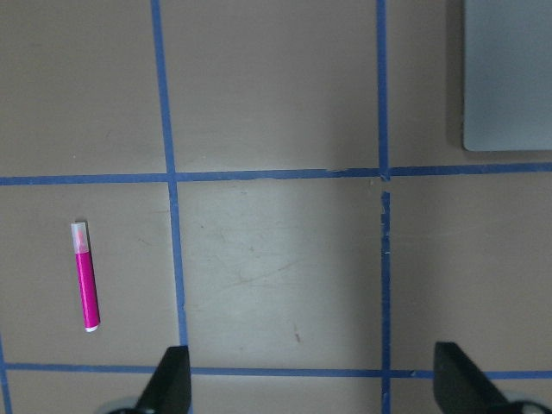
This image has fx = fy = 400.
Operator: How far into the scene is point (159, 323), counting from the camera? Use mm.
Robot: 487
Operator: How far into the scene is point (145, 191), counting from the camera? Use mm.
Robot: 464
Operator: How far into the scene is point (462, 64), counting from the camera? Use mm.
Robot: 417
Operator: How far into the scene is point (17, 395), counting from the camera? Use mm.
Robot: 516
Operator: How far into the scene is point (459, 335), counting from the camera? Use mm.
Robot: 463
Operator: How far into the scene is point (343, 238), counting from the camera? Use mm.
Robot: 456
